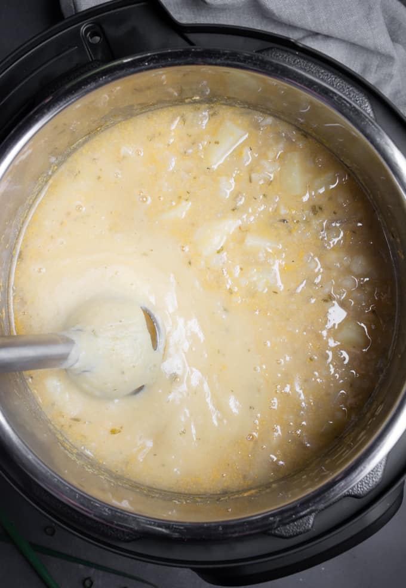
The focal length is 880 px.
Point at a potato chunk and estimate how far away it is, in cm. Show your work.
Pixel: (224, 143)
Opposite edges: (208, 164), (237, 126)
Size in the image = √((237 − 208)² + (164 − 126)²) = 48 px
Physical size ≈ 2.7 cm
Depth = focal length × physical size / size in the image = 880 × 2.7 / 48 = 49.5 cm
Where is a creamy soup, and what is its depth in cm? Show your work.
Pixel: (213, 295)
Opposite edges: (144, 113), (279, 474)
Size in the image = √((279 − 144)² + (474 − 113)²) = 385 px
Physical size ≈ 21.8 cm
Depth = focal length × physical size / size in the image = 880 × 21.8 / 385 = 49.8 cm
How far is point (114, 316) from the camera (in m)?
0.473
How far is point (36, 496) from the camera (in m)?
0.478
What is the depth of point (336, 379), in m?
0.499
